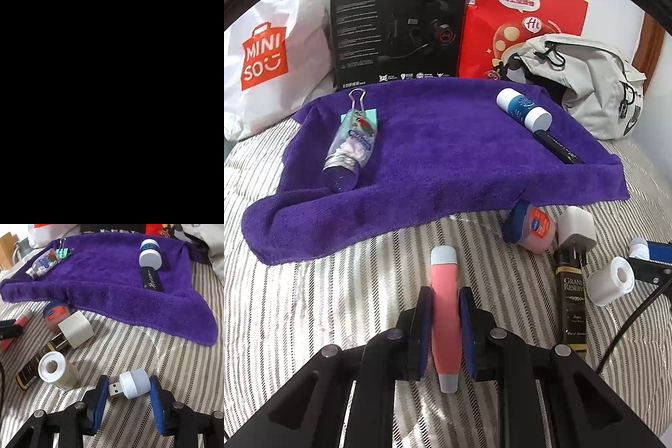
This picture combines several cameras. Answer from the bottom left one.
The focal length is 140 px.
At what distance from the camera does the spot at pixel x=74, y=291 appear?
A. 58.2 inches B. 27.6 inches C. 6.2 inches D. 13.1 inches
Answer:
C
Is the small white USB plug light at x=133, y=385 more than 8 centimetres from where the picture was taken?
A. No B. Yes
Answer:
B
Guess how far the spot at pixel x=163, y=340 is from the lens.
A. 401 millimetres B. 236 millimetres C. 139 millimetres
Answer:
C
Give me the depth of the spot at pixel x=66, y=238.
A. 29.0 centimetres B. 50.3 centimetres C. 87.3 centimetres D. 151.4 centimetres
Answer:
A
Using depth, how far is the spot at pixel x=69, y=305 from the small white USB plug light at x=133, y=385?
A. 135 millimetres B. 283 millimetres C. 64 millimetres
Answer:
A
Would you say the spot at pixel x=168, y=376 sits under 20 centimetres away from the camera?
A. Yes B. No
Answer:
A
